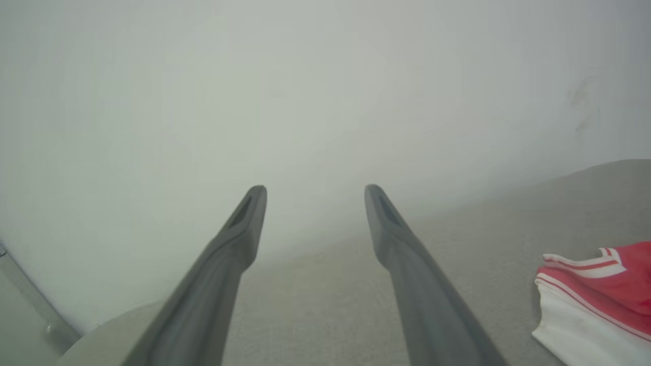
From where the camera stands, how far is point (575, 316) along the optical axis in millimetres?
209

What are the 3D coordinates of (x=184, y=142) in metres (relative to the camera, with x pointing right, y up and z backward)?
(-0.274, 0.067, -0.485)

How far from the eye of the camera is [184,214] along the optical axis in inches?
20.86

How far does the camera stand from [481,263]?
0.992ft

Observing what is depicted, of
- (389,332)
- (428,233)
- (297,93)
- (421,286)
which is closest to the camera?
(421,286)

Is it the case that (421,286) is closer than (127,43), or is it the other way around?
(421,286)

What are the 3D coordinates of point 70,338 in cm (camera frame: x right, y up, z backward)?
(-62.0, -40.2, -56.4)

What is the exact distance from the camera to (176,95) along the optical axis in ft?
1.504

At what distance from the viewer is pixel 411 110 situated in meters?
0.534

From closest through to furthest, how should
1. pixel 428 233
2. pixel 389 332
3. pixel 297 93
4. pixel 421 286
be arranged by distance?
pixel 421 286 < pixel 389 332 < pixel 428 233 < pixel 297 93

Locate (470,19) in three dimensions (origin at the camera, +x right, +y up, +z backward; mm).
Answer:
(304, 323, -494)

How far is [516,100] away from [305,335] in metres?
0.660

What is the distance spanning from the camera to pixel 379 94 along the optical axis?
513mm

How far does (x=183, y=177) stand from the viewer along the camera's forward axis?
506mm

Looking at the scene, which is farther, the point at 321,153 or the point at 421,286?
the point at 321,153

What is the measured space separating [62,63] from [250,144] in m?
0.355

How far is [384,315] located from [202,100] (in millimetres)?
464

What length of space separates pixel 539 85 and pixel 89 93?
948 millimetres

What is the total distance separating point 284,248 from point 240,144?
0.263 m

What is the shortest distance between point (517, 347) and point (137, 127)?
0.633 meters

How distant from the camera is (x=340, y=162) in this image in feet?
1.789

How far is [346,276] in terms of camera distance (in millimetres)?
337

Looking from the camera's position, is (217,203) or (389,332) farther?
(217,203)
